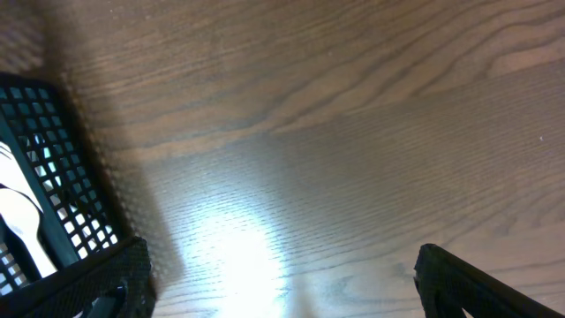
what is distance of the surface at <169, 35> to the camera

Approximately 265 millimeters.

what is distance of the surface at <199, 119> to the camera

Approximately 283 millimeters.

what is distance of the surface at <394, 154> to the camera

Approximately 296 millimeters.

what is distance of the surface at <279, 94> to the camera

Approximately 280 millimeters.

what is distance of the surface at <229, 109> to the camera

Approximately 282 millimeters.

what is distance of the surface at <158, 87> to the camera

Approximately 275 millimeters.

